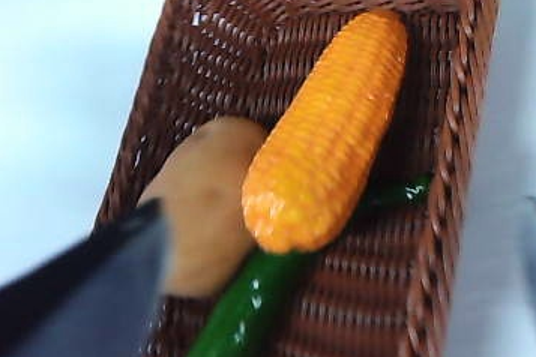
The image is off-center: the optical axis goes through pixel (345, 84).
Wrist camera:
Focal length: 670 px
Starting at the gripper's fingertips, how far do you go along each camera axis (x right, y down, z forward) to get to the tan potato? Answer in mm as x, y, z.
(-70, 17, 196)
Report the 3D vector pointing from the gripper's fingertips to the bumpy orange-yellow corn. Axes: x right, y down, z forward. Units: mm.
(-17, 11, 157)
